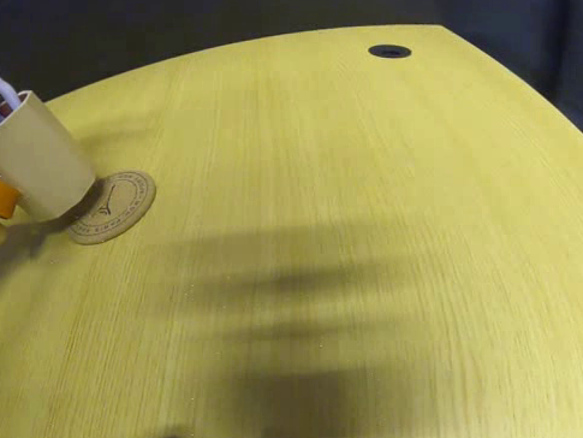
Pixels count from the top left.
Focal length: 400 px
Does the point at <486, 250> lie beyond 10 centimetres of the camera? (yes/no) yes
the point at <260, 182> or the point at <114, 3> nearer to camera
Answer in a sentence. Of the point at <114, 3> and the point at <260, 182>, the one nearer the lens is the point at <260, 182>.
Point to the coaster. <114, 203>
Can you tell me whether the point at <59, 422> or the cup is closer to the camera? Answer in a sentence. Weighing the point at <59, 422> against the cup for camera distance, the nearer is the point at <59, 422>.
